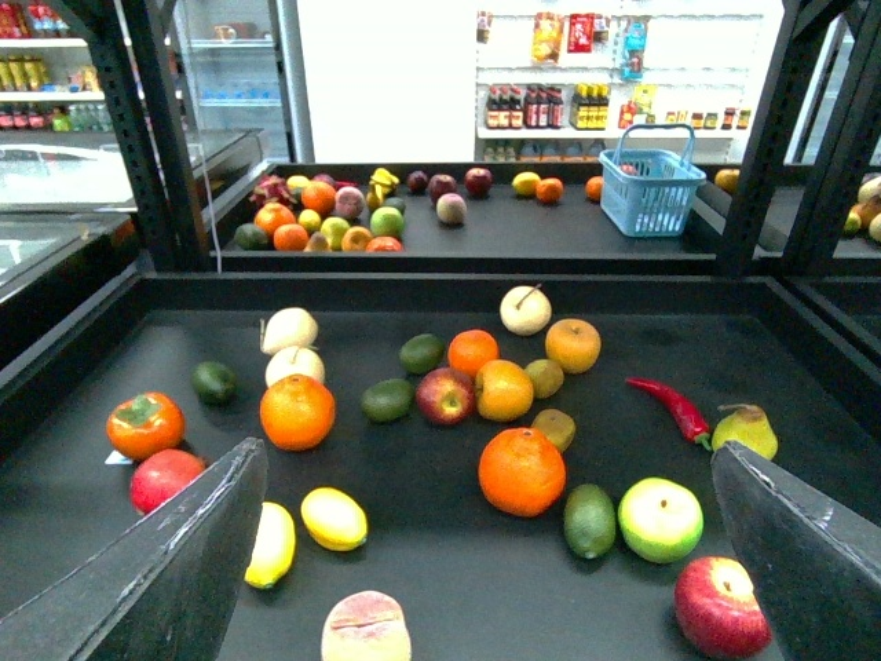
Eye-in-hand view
Tell me if the orange near 521,468 is wider than 41 mm. Return a boolean.
True
Say which is nearer to the lens: the green apple near 658,512 or the red chilli near 693,426.
The green apple is nearer.
Tell me the width of the lemon near 335,519 in the real world. Roughly is fine.
The lemon near 335,519: about 77 mm.
The green apple near 658,512 — how wide is it in reality? Roughly is fine.
The green apple near 658,512: about 81 mm.
Quick one: depth of the orange near 521,468? Roughly is fine.
Roughly 592 mm from the viewpoint.
